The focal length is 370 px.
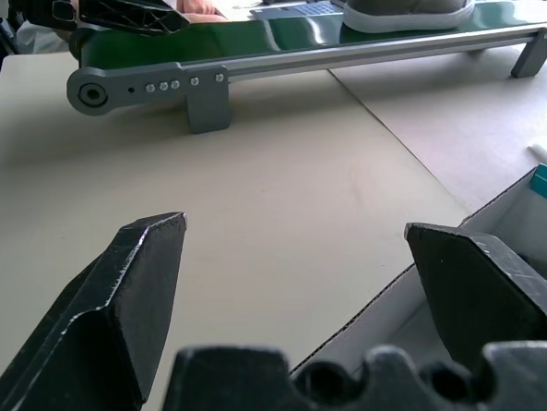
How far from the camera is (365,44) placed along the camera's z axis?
38.2 cm

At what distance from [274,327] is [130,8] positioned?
0.282m

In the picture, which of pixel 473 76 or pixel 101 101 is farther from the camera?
pixel 473 76

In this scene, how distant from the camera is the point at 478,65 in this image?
519 mm

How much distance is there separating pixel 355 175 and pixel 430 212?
0.236ft

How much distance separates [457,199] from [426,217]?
4.1cm

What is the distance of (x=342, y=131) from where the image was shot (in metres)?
0.383

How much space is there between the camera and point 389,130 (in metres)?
0.391

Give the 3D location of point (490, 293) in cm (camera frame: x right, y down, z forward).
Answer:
(4.2, 1.7, 6.9)

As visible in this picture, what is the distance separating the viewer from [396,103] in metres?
0.428

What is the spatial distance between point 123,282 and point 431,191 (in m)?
0.312

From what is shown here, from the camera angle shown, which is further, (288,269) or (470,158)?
(470,158)

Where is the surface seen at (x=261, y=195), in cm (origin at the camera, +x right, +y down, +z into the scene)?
(-1.0, -0.8, 30.9)

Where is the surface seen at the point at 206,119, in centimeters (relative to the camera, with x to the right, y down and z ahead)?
(-6.5, -8.3, 35.2)

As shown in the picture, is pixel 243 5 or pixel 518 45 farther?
pixel 243 5

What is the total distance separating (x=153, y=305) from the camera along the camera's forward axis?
0.074m

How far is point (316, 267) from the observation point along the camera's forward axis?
25.8 cm

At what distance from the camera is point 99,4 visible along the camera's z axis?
29.2cm

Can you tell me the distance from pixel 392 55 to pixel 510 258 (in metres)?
0.383

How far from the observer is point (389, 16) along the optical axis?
39.1 centimetres

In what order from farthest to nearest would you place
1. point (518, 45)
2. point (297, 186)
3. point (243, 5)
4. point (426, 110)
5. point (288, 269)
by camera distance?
point (243, 5), point (518, 45), point (426, 110), point (297, 186), point (288, 269)

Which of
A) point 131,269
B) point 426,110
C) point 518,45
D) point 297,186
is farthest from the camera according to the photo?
point 518,45

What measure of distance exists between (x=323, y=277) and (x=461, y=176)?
184 mm
